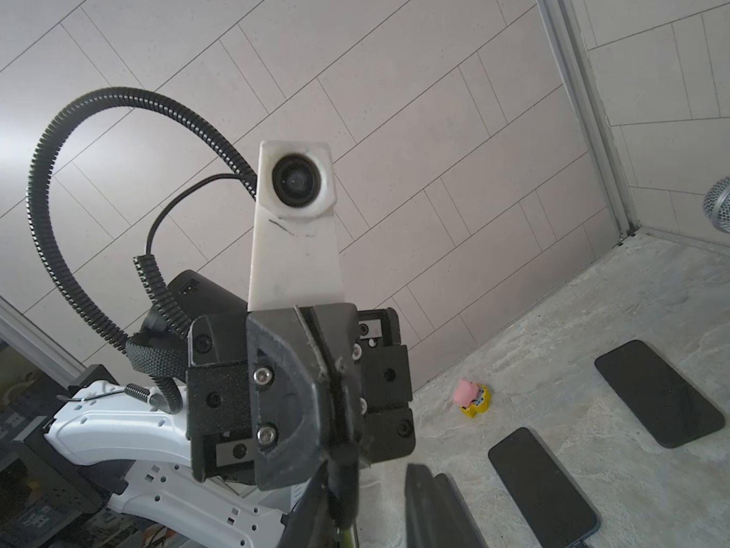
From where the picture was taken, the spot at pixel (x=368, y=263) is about 0.703 metres away.
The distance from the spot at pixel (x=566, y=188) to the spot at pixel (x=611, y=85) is 0.181 metres.
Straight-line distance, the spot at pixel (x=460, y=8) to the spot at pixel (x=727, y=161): 0.446 metres.
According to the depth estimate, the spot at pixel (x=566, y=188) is 0.719 metres from the camera.
